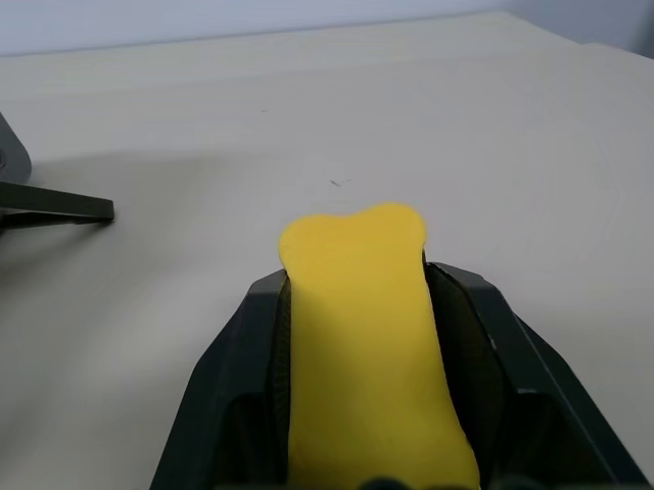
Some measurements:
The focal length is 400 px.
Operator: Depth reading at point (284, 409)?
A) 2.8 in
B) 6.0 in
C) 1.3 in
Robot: A
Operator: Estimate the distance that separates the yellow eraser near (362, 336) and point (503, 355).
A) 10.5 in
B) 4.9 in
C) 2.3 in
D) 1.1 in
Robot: D
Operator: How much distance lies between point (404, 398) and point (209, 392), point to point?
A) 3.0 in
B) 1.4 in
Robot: B
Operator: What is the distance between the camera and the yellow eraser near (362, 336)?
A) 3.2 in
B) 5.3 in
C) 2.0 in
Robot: A
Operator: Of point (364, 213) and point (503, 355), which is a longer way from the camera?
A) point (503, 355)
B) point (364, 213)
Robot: B
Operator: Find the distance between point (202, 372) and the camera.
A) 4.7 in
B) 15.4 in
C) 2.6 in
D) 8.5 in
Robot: C
